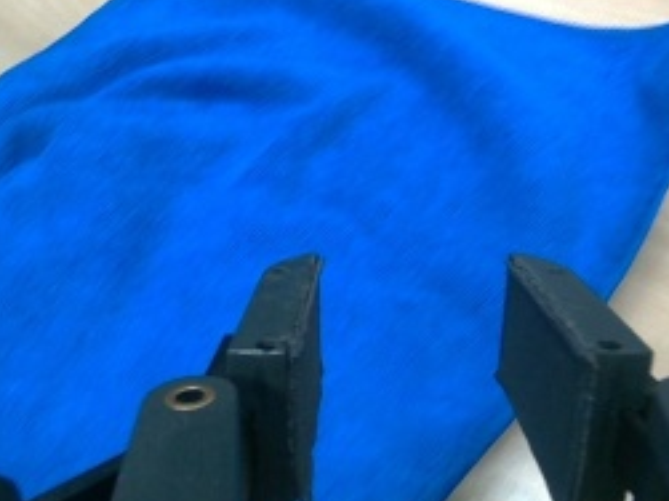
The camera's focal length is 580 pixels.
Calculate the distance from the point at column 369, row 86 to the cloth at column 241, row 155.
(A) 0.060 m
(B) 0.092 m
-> (A) 0.060 m
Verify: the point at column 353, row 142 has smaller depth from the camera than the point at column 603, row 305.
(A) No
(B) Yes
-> (A) No
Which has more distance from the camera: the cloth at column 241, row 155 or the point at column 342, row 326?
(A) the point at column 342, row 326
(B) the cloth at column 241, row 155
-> (B) the cloth at column 241, row 155
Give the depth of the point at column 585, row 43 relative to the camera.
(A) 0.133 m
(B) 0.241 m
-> (B) 0.241 m
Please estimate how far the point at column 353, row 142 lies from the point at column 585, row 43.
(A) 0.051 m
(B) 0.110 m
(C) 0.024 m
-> (B) 0.110 m
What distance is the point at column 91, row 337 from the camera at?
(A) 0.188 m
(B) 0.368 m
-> (A) 0.188 m
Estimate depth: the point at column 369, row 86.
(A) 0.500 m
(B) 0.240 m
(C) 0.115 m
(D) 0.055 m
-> (B) 0.240 m
